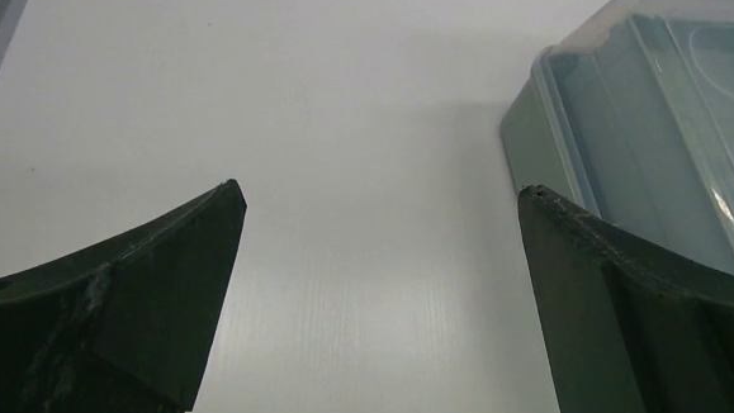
The distance between the lens and the translucent lid at (x=720, y=57) is 36.3 cm.
The translucent lid at (x=720, y=57) lies to the gripper's right.
